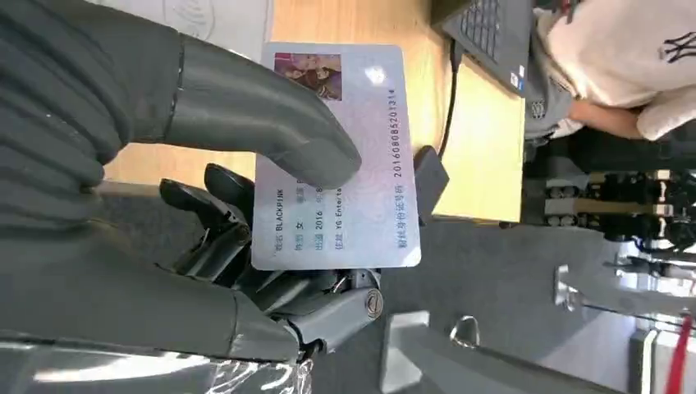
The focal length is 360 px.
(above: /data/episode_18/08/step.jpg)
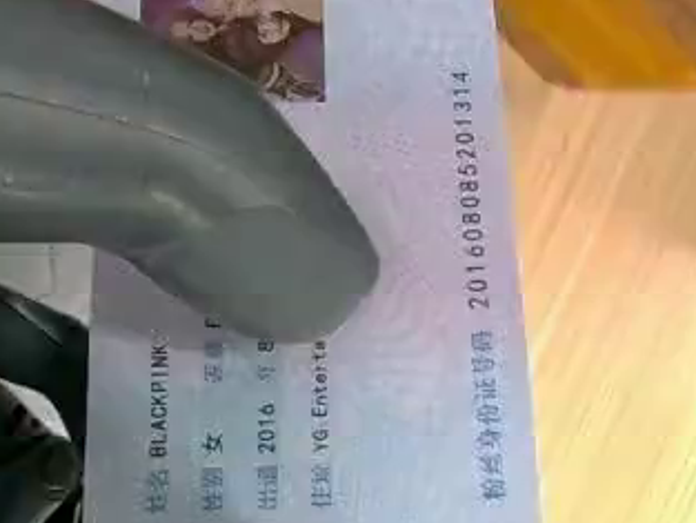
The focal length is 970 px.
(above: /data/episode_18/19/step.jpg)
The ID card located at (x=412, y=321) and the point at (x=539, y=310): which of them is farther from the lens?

The point at (x=539, y=310)

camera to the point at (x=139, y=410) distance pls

Approx. 12.2cm

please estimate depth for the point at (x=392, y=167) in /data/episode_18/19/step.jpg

Approx. 13.6cm

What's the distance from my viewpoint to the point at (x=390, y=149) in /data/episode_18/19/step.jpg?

Approx. 13.7cm

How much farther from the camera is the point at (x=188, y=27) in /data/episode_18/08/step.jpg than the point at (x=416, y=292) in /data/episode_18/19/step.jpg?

7.6cm

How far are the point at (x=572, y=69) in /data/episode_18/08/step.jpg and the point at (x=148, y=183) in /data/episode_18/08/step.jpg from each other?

Approx. 91.2cm

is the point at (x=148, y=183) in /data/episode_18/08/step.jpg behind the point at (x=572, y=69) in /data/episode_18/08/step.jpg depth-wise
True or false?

False

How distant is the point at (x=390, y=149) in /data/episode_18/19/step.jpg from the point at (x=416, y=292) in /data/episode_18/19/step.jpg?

Approx. 2.1cm

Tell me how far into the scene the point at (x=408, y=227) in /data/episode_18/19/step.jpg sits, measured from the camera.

Approx. 13.4cm

